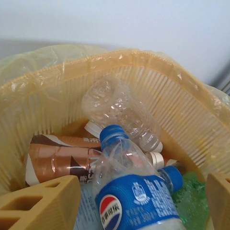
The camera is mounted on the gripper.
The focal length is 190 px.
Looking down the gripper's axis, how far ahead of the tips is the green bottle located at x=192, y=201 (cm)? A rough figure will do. 9 centimetres.
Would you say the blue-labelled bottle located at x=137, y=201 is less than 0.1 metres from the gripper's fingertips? Yes.
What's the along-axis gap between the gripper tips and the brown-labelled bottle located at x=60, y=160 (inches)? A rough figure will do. 3 inches.
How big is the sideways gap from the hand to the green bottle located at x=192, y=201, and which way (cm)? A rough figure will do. Right: 6 centimetres.
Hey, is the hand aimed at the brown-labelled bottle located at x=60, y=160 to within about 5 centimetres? No.
